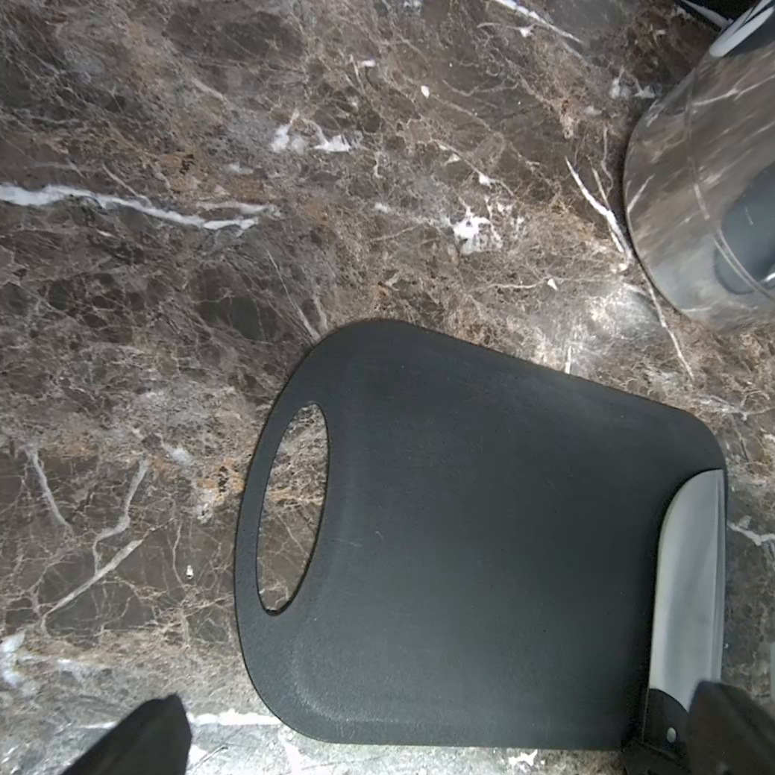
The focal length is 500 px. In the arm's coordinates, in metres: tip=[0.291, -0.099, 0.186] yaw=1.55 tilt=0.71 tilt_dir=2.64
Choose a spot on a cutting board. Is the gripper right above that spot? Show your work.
Cutting board: at (462, 623)
Going straight down, the gripper lands at: (303, 595)
Gap right in the image ≈ 0.087 m
Gap up in the image ≈ -0.019 m
Image right, in the arm's axes = (cos(yaw), sin(yaw)) = (cos(1.55), sin(1.55)) = (0.021, 1.000)
Image up, in the arm's axes = (-sin(yaw), cos(yaw)) = (-1.000, 0.021)
Move = gap right × image right + gap up × image up = 0.087 × (0.021, 1.000) + (-0.019) × (-1.000, 0.021) = (0.021, 0.087) m
Target = tip + move = (0.291, -0.099) + (0.021, 0.087) = (0.312, -0.012) m
Distance to move = √(0.021² + 0.087²) = 0.089 m
Lined up (within 0.02 m)? 0.089 ≥ 0.02, so no
